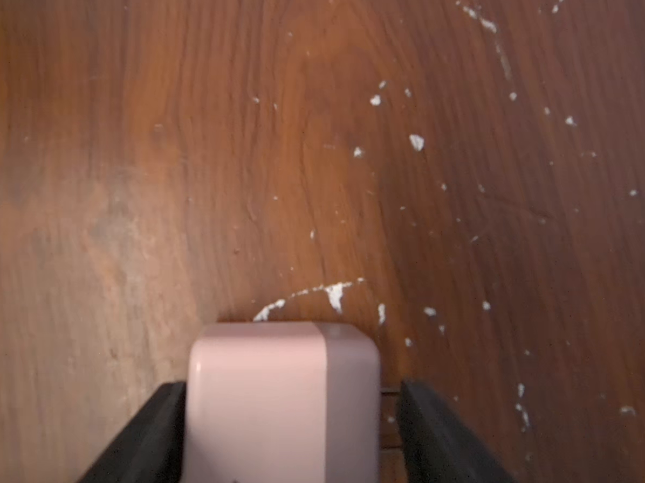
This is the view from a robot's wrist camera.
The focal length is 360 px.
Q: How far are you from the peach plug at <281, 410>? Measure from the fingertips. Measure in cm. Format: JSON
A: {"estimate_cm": 2.2}
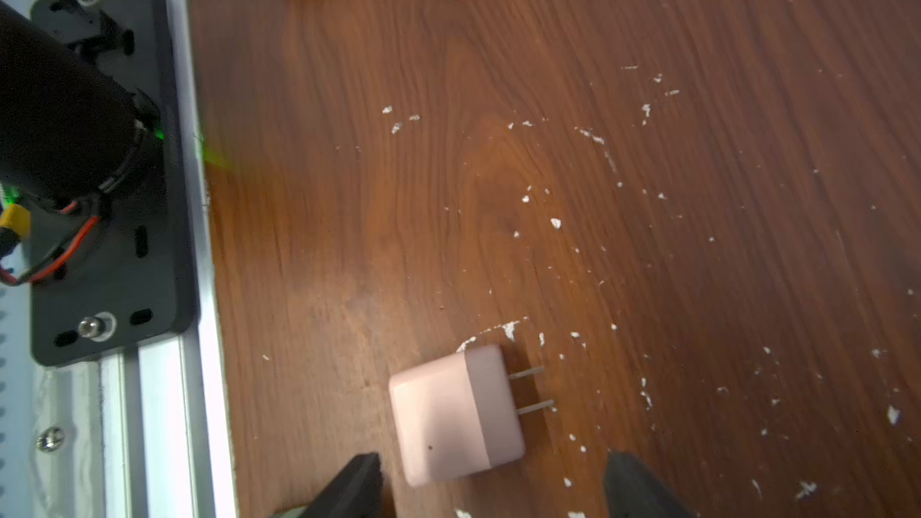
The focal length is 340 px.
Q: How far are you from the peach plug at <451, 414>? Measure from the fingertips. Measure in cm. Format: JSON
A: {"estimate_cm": 3.8}
